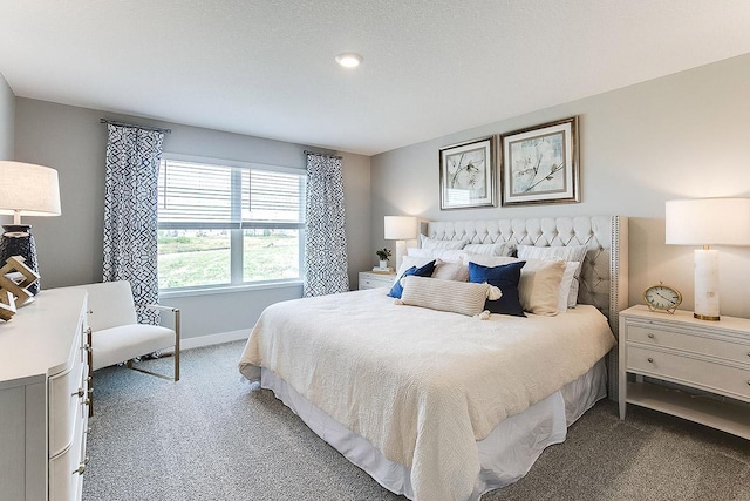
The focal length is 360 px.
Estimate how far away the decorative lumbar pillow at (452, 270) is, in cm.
299.6
